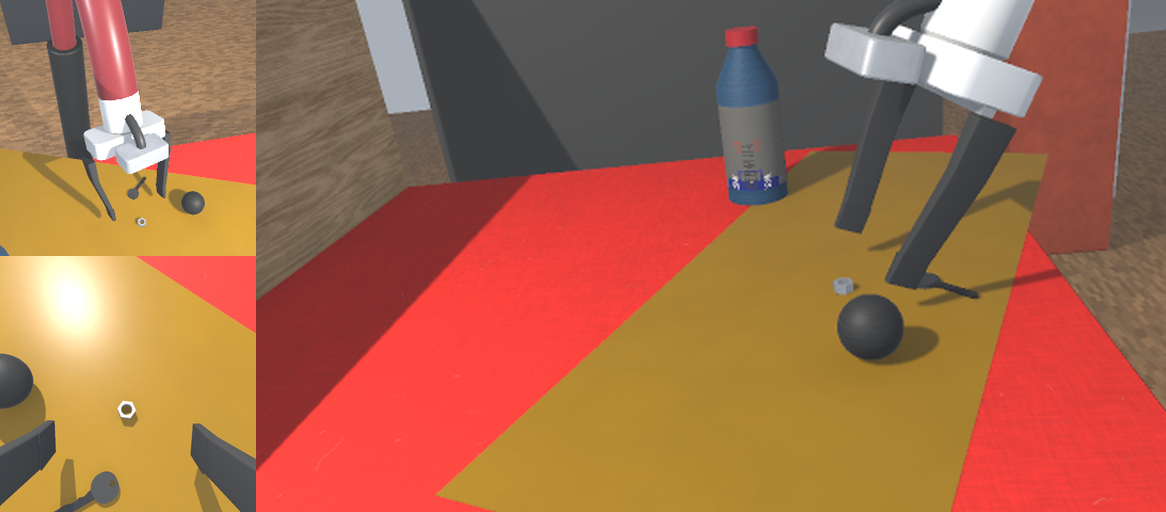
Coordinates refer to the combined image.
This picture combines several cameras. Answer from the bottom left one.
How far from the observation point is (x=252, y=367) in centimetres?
17.0

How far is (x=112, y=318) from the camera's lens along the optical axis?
177mm

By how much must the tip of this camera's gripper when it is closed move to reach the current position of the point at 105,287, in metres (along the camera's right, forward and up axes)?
(-0.020, 0.064, 0.134)

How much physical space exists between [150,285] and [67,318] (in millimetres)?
91

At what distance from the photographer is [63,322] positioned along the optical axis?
0.568 feet

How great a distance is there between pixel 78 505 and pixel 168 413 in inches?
3.70

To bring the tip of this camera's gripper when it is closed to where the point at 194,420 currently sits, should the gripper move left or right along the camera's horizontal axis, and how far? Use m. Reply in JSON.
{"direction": "right", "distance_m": 0.058}

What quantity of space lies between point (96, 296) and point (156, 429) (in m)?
0.139

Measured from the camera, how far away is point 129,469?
140mm

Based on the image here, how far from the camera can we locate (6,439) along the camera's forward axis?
141mm

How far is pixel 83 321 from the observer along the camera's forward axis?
174 millimetres

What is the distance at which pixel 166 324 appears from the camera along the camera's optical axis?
0.179 m

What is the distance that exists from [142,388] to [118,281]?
11.6 cm

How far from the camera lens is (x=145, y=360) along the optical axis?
0.546 ft

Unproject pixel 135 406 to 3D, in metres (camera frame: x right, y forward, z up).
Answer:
(0.006, 0.154, -0.019)

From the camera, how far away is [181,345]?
0.567 feet

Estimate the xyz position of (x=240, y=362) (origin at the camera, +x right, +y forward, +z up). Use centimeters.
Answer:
(10.3, 17.1, 1.9)

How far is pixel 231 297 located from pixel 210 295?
0.072 feet

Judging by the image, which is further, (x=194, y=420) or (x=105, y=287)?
(x=105, y=287)

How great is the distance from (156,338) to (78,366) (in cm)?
7.6

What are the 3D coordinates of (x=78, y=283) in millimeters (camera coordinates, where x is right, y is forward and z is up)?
(-50, 187, 102)
